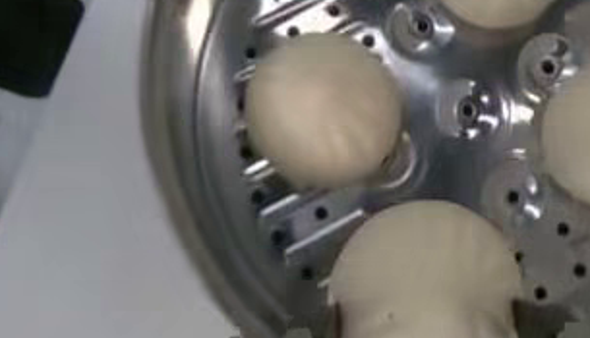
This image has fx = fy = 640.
### Estimate how far point [2, 298] lies from point [246, 244] in the physical scene. Report lengths in centimeters. Answer in JSON.
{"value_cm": 25.6}

### Looking at this photo, is point [2, 298] or point [302, 252] farther from where the picture was taken? Answer in JSON.
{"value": "point [2, 298]"}

### Which is nearer in depth, point [256, 205] or point [173, 136]? Answer in JSON.
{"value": "point [173, 136]"}

